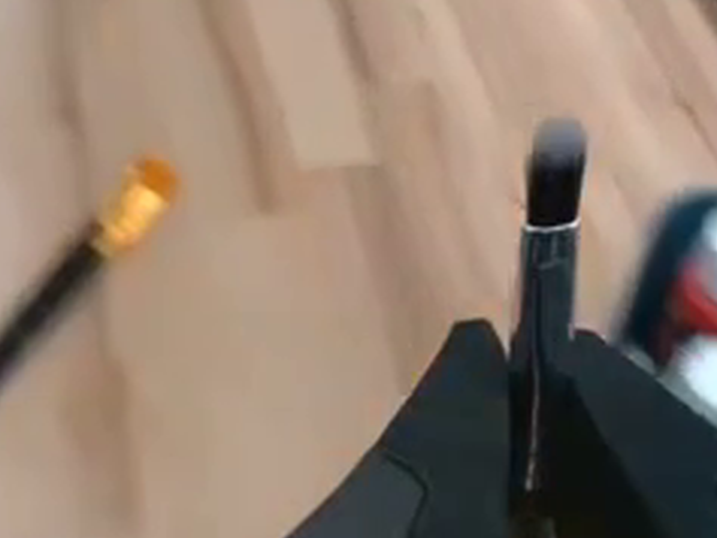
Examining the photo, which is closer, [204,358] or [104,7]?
[204,358]

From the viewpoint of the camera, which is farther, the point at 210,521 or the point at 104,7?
the point at 104,7

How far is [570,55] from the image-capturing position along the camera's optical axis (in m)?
0.54

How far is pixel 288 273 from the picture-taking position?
43.4 centimetres

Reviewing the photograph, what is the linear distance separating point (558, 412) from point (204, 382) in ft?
1.05

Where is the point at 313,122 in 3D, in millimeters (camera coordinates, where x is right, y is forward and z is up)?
(-21, 487, 72)

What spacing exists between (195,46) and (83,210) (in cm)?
11.6

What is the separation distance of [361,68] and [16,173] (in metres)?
0.18

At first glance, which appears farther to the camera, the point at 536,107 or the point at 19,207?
the point at 536,107

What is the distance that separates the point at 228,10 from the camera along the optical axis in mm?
526

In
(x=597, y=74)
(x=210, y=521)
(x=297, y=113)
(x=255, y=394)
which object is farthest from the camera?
(x=597, y=74)

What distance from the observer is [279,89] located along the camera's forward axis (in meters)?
0.50

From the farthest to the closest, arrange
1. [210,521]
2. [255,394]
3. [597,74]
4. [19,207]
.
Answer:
1. [597,74]
2. [19,207]
3. [255,394]
4. [210,521]

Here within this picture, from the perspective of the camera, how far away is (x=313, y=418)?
39.5cm

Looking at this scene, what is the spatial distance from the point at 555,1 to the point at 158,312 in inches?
12.09

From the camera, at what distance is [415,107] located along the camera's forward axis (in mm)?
504

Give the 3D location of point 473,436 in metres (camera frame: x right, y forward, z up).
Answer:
(0.009, 0.078, -0.013)

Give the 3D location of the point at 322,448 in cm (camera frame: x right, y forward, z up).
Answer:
(-1.3, 38.8, -7.1)

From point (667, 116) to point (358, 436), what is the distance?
264 mm

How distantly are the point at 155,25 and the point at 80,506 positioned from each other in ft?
0.84

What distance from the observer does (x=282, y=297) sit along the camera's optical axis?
426 millimetres

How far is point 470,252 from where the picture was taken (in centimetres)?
45.4

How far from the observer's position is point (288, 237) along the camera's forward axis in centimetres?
44.5
